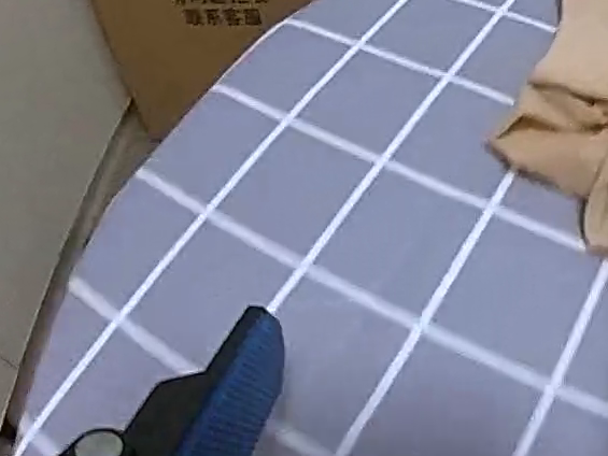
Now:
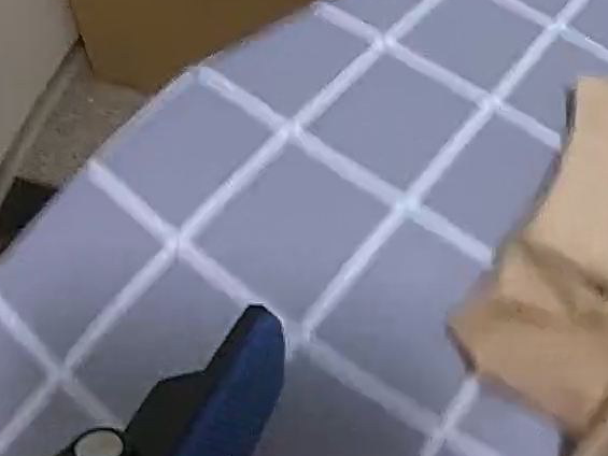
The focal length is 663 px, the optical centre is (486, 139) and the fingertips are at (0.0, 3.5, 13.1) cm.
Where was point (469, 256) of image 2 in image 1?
[497, 101]
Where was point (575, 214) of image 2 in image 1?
[568, 61]
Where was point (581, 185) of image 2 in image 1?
[572, 46]
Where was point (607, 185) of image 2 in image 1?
[591, 44]
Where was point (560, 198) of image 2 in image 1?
[557, 53]
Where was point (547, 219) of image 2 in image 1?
[548, 65]
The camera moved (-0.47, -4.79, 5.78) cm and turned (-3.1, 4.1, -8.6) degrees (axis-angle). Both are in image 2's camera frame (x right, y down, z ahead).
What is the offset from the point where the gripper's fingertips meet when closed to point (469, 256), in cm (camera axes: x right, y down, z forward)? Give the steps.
Match in image 1: (497, 101)
Lens distortion: small
Corrected for the turn = (497, 101) rotated by (3.1, -4.1, 8.6) degrees = (458, 63)
Parallax in y = 63 - 256 = -193 px
Pixels from centre = 63 - 139 = -76 px
Depth = (focal length · move down - pixels from centre · move ahead) / parallax = (663 · (-4.79) - (-76) · 5.78) / (-193) = (-3175.77 - (-439.28)) / (-193) = -2736.49 / (-193) = 14.2 cm
Right of the camera = (x - centre x) · depth / focal length = (469 - 486) · 14.2 / 663 = -0.4 cm
Down from the camera = (y - centre y) · depth / focal length = (256 - 139) · 14.2 / 663 = 2.5 cm
From the fingertips = (right, down, depth) - fingertips = (-0.4, 2.5, 14.2) - (0.0, 3.5, 13.1) = (-0.4, -1.0, 1.1) cm
Between the fingers? maybe
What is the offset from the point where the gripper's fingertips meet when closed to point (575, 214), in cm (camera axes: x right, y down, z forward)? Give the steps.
Match in image 1: (568, 61)
Lens distortion: small
Corrected for the turn = (568, 61) rotated by (3.1, -4.1, 8.6) degrees = (534, 35)
Parallax in y = 35 - 214 = -179 px
Pixels from centre = 35 - 139 = -104 px
Depth = (focal length · move down - pixels from centre · move ahead) / parallax = (663 · (-4.79) - (-104) · 5.78) / (-179) = (-3175.77 - (-601.12)) / (-179) = -2574.65 / (-179) = 14.4 cm
Right of the camera = (x - centre x) · depth / focal length = (575 - 486) · 14.4 / 663 = 1.9 cm
Down from the camera = (y - centre y) · depth / focal length = (214 - 139) · 14.4 / 663 = 1.6 cm
From the fingertips = (right, down, depth) - fingertips = (1.9, 1.6, 14.4) - (0.0, 3.5, 13.1) = (1.9, -1.9, 1.3) cm
Between the fingers? no
